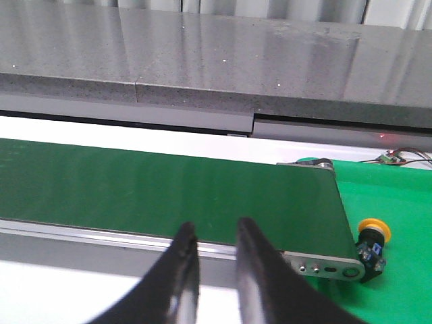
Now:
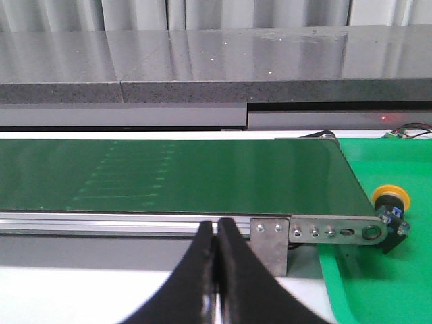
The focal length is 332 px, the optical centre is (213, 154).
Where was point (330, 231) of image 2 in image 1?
[316, 268]
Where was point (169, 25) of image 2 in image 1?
[183, 5]
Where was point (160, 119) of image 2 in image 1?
[171, 119]
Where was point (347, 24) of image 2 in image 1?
[361, 22]
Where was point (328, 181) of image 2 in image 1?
[319, 218]
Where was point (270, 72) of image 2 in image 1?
[278, 85]
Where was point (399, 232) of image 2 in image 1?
[375, 268]
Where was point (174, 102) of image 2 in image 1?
[185, 106]
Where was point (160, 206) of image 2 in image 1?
[171, 231]
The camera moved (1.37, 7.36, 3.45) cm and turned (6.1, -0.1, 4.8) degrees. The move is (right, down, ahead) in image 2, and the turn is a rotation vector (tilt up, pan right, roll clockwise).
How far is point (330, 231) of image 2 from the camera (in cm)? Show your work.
Match in image 1: (316, 268)
Lens distortion: small
With the camera's turn undone = (316, 268) rotated by (-6.1, 0.1, -4.8) degrees = (332, 300)
Parallax in y = 300 - 231 = 69 px
Pixels from centre = 300 - 154 = 146 px
Depth = (focal length * move down - pixels from centre * move ahead) / parallax = (332 * 7.36 - 146 * 3.45) / 69 = (2443.52 - 503.7) / 69 = 1939.82 / 69 = 28.1 cm
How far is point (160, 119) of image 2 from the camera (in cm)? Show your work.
Match in image 1: (171, 119)
Lens distortion: small
With the camera's turn undone = (171, 119) rotated by (-6.1, 0.1, -4.8) degrees = (171, 158)
Parallax in y = 158 - 119 = 39 px
Pixels from centre = 158 - 154 = 4 px
Depth = (focal length * move down - pixels from centre * move ahead) / parallax = (332 * 7.36 - 4 * 3.45) / 39 = (2443.52 - 13.8) / 39 = 2429.72 / 39 = 62.3 cm
